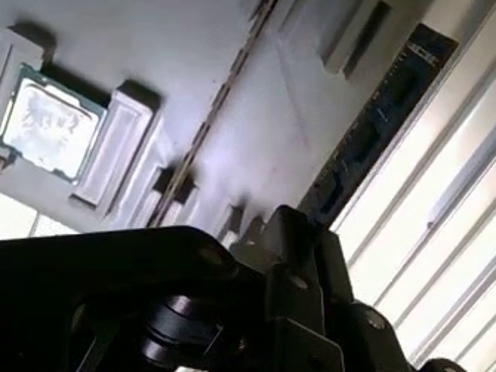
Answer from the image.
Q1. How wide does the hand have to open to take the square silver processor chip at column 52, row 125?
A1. Roughly 3.6 cm

